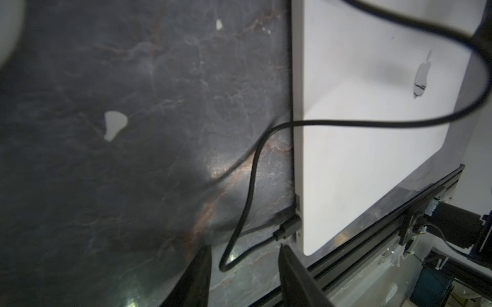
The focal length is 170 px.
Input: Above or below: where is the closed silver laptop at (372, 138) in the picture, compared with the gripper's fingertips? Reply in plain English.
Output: The closed silver laptop at (372, 138) appears above the gripper's fingertips in the picture.
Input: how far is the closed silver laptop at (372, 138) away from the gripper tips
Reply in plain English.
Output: The gap is 12.9 cm.
